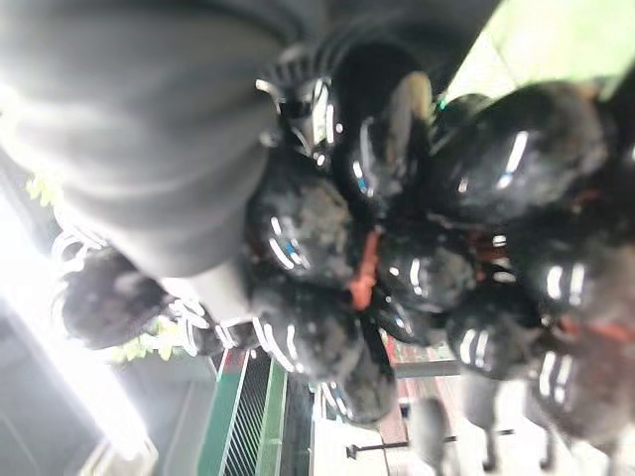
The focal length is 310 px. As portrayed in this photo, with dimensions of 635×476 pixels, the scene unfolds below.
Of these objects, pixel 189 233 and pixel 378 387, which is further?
pixel 378 387

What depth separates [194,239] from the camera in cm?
6.5

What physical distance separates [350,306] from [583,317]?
4.7cm

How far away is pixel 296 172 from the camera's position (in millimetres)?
70

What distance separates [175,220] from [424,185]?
5.6 cm

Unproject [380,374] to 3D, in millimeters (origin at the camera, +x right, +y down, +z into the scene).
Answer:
(22, 35, 89)

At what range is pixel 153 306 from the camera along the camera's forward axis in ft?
0.274

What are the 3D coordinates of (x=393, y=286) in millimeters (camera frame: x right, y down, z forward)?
(23, 8, 79)

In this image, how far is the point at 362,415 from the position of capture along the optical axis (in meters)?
0.088

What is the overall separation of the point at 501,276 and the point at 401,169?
37 mm

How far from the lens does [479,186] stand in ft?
0.207

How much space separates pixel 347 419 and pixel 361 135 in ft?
0.250

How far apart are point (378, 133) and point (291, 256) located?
0.109ft

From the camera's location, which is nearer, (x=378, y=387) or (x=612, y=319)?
(x=612, y=319)

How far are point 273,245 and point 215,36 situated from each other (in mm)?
42

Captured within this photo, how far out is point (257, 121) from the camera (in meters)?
0.057

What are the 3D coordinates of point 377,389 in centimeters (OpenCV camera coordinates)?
(2.1, 3.8, 8.8)

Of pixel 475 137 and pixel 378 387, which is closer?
pixel 475 137

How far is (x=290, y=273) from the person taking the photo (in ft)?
0.258

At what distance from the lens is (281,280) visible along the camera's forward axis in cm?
8.1

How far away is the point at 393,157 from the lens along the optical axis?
0.069m
